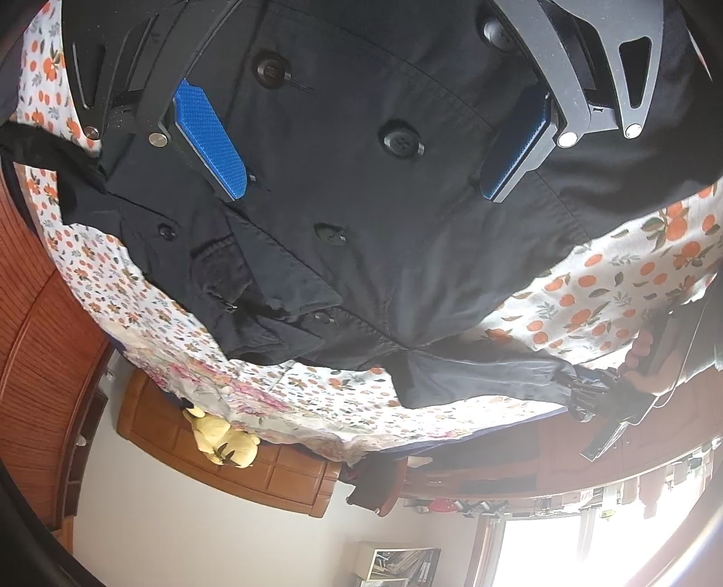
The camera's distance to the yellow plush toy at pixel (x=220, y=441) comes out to 1.28 m.
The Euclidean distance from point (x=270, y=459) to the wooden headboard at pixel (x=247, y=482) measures 0.25 m.
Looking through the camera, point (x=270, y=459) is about 1.52 m away.
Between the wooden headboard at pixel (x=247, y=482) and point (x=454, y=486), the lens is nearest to point (x=454, y=486).
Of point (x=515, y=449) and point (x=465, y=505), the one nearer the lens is point (x=515, y=449).
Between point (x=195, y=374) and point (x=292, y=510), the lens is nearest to point (x=195, y=374).
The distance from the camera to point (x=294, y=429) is 1.26 m.
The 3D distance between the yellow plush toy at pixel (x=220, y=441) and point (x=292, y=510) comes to 0.77 m.
